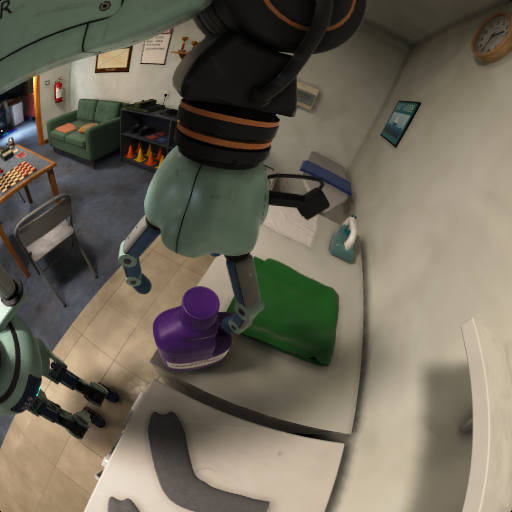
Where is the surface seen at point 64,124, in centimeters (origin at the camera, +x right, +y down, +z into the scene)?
(-310.3, -213.1, 207.7)

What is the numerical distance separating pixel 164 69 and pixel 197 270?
2.509 meters

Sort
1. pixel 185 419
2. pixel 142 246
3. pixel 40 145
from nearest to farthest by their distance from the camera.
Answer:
1. pixel 142 246
2. pixel 185 419
3. pixel 40 145

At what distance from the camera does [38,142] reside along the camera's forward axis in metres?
2.303

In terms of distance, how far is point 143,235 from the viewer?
5.90 inches

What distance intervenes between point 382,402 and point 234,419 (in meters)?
0.404

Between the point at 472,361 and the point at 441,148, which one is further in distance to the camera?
the point at 441,148

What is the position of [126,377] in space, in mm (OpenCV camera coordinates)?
(-790, 741, 1020)

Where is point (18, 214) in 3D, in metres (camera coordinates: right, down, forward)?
(-2.668, -0.466, 1.355)

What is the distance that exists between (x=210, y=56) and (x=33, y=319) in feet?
6.253

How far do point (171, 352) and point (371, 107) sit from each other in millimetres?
2406

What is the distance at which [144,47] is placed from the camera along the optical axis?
1.600 metres

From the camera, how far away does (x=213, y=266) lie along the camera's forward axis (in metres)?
0.714

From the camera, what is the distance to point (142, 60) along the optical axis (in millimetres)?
1737

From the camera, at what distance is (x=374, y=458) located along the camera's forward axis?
1.045ft

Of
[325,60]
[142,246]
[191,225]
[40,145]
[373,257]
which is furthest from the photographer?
[40,145]

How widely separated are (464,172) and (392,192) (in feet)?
1.708

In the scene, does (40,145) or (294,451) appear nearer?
(294,451)

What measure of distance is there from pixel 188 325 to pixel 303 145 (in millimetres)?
2284

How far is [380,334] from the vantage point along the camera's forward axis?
62.2 centimetres

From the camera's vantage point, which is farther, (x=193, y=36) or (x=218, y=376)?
(x=193, y=36)

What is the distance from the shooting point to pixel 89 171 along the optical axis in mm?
2133

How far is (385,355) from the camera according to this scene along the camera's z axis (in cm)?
54.2
